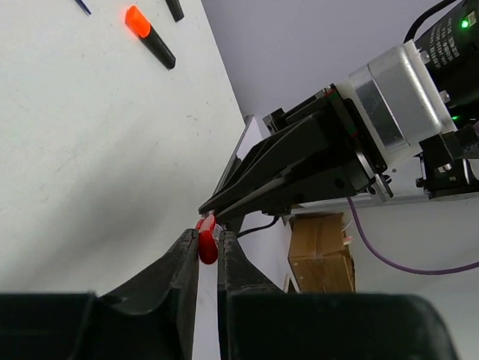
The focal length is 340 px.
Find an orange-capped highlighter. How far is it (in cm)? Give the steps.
Location: (136, 22)
Edges: (126, 10), (173, 66)
Apparent size = sqrt((173 - 126)**2 + (66 - 10)**2) = 73 px
Real size ~ 10.4 cm
Depth = focal length * real size / apparent size = 340 * 10.4 / 73 = 48.4 cm
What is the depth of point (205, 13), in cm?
68.6
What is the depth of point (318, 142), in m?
0.205
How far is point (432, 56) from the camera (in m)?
0.205
